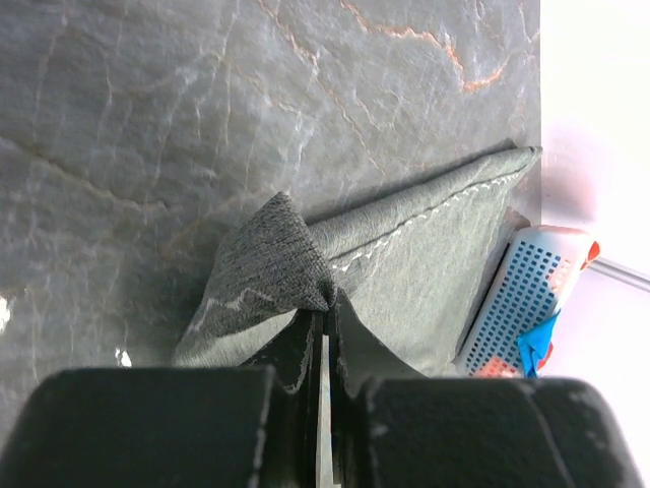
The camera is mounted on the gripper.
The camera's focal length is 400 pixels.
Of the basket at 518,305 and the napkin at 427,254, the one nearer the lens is the napkin.
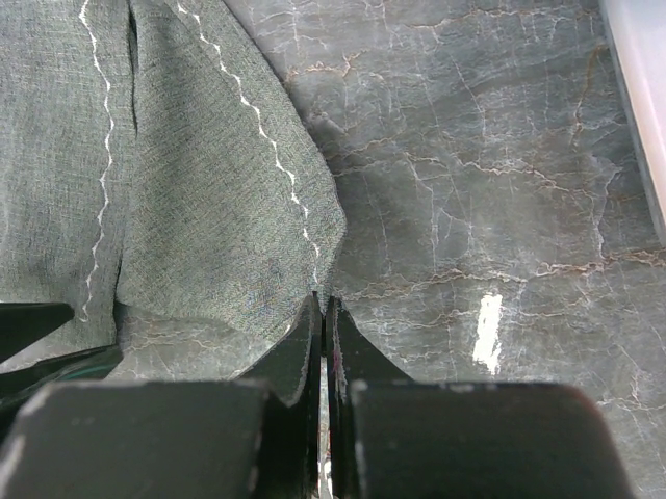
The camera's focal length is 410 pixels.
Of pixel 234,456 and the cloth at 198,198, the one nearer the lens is pixel 234,456.
